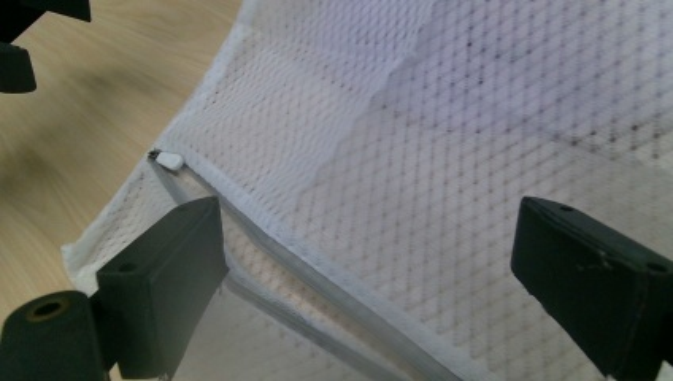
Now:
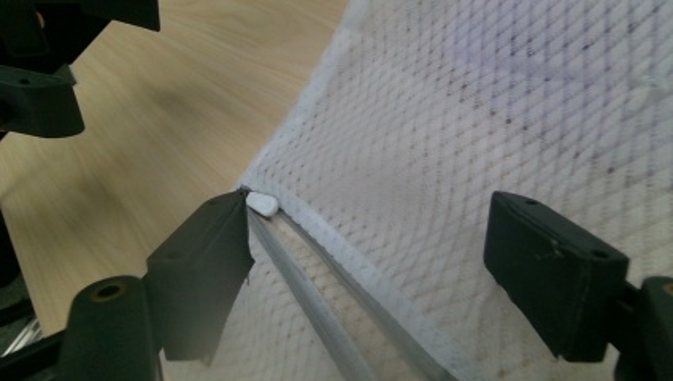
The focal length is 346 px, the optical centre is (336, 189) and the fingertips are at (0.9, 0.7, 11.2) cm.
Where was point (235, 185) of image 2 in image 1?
[149, 149]
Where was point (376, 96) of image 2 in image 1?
[263, 75]
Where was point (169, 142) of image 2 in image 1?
[92, 118]
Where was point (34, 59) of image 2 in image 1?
out of view
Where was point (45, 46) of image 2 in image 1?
out of view
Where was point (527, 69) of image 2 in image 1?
[365, 52]
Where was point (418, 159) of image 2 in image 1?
[291, 120]
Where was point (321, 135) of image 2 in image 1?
[221, 107]
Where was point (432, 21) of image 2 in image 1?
[302, 19]
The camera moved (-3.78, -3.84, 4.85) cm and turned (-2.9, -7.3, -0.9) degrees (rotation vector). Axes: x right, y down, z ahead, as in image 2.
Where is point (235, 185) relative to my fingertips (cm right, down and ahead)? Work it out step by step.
Match in image 1: (149, 149)
Lens distortion: small
Corrected for the turn = (149, 149) rotated by (2.9, 7.3, 0.9) degrees = (202, 131)
Parallax in y = 131 - 185 = -54 px
Pixels from centre = 131 - 189 = -58 px
Depth = (focal length × move down - pixels from centre × move ahead) / parallax = (346 × (-3.84) - (-58) × 4.85) / (-54) = (-1328.64 - (-281.3)) / (-54) = -1047.34 / (-54) = 19.4 cm
Right of the camera = (x - centre x) × depth / focal length = (235 - 336) × 19.4 / 346 = -5.7 cm
Down from the camera = (y - centre y) × depth / focal length = (185 - 189) × 19.4 / 346 = -0.2 cm
From the fingertips = (right, down, depth) - fingertips = (-5.7, -0.2, 19.4) - (0.9, 0.7, 11.2) = (-6.6, -0.9, 8.2) cm
Would closing now pinch that exact spot? no
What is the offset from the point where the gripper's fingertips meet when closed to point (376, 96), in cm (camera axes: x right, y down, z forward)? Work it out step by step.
Match in image 1: (263, 75)
Lens distortion: small
Corrected for the turn = (263, 75) rotated by (2.9, 7.3, 0.9) degrees = (309, 57)
Parallax in x = 309 - 376 = -67 px
Pixels from centre = 309 - 336 = -27 px
Depth = (focal length × move right - pixels from centre × move ahead) / parallax = (346 × (-3.78) - (-27) × 4.85) / (-67) = (-1307.88 - (-130.95)) / (-67) = -1176.93 / (-67) = 17.6 cm
Right of the camera = (x - centre x) × depth / focal length = (376 - 336) × 17.6 / 346 = 2.0 cm
Down from the camera = (y - centre y) × depth / focal length = (96 - 189) × 17.6 / 346 = -4.7 cm
From the fingertips = (right, down, depth) - fingertips = (2.0, -4.7, 17.6) - (0.9, 0.7, 11.2) = (1.1, -5.4, 6.4) cm
Would closing now pinch that exact spot? no
